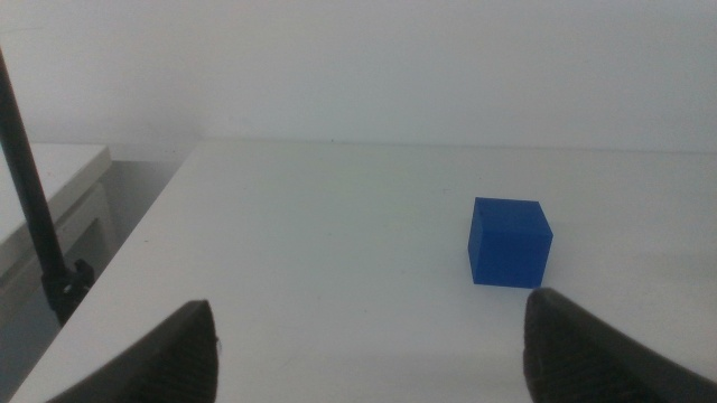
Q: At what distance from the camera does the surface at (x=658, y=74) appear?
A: approx. 583 mm
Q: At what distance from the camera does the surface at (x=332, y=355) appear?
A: approx. 330 mm
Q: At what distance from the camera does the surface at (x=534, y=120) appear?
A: approx. 610 mm
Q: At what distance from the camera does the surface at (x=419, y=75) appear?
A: approx. 584 mm
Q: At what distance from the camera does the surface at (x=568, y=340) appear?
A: approx. 97 mm
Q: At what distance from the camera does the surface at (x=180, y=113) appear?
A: approx. 614 mm
